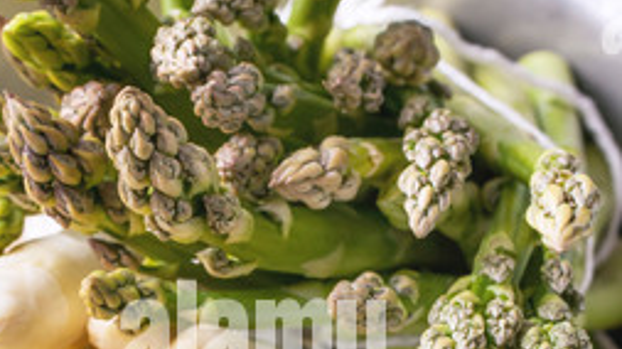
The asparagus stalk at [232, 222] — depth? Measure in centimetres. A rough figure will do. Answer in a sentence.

The depth of the asparagus stalk at [232, 222] is 57 centimetres.

